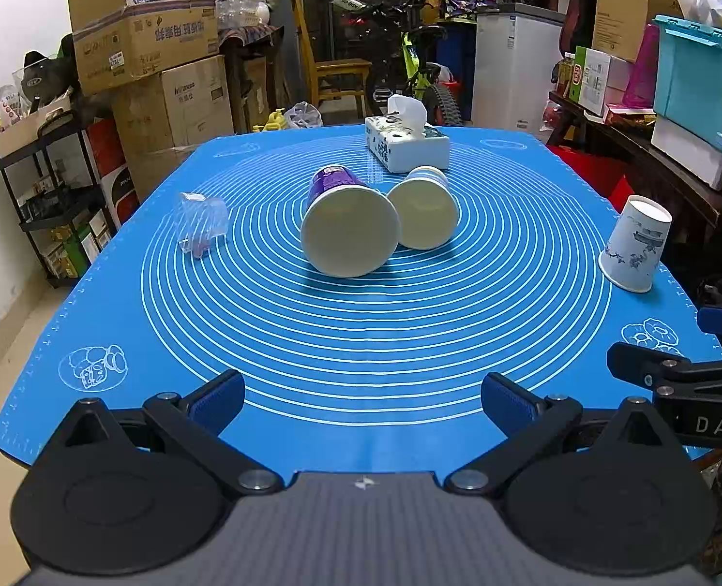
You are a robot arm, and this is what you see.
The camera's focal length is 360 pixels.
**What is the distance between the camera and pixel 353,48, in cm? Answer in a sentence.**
The estimated depth of pixel 353,48 from the camera is 260.5 centimeters.

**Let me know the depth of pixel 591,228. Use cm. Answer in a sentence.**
In this image, the depth of pixel 591,228 is roughly 37.1 centimeters.

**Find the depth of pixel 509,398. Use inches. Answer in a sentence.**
The range from the camera to pixel 509,398 is 4.4 inches.

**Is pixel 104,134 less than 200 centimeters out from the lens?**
Yes.

